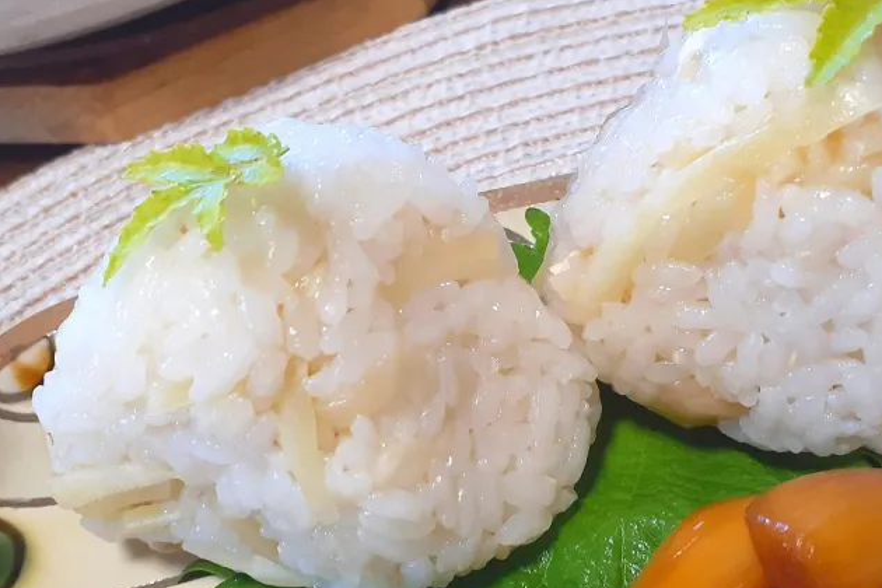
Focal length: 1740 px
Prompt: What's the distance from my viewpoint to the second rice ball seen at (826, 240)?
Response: 23.3 centimetres

